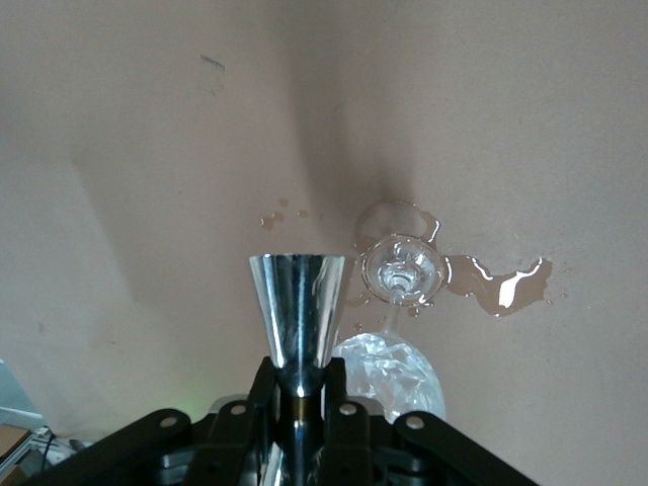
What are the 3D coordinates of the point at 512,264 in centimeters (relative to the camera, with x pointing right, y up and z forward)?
(14.3, -1.3, 30.1)

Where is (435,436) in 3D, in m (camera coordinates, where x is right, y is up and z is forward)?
(0.029, -0.050, 0.103)

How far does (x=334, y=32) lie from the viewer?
0.255 meters

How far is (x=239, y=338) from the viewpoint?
1.415 ft

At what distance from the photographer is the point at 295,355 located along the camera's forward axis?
0.438ft

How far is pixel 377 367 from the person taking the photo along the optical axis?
0.705ft

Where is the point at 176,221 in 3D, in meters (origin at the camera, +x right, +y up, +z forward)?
(-0.143, 0.025, 0.372)

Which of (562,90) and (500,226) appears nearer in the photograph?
(562,90)

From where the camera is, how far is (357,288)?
353mm

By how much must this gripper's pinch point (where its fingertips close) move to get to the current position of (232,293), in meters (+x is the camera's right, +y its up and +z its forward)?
(-0.086, 0.016, 0.235)

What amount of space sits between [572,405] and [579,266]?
149 millimetres

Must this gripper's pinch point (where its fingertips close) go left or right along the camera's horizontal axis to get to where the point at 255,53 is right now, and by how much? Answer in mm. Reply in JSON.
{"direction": "left", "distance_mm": 40}

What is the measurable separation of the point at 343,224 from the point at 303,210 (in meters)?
0.036

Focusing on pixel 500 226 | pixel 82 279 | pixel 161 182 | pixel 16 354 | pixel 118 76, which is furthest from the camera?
pixel 16 354

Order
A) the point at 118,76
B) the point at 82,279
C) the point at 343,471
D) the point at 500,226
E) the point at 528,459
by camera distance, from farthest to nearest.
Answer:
the point at 82,279
the point at 528,459
the point at 118,76
the point at 500,226
the point at 343,471

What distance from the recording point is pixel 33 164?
1.263 feet

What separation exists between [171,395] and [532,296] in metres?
0.462

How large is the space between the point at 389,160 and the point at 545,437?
1.037 feet

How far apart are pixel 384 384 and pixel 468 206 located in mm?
149

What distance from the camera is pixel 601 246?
27.6 cm

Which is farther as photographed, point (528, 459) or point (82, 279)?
point (82, 279)

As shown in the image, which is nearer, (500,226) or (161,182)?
(500,226)

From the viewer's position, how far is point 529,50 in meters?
0.231

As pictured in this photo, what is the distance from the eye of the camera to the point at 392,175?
29.3 cm

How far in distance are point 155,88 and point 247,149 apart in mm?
87

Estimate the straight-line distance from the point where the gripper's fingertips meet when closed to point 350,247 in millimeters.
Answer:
183

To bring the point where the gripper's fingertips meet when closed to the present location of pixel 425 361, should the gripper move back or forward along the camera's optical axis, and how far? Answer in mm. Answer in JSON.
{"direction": "forward", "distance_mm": 52}
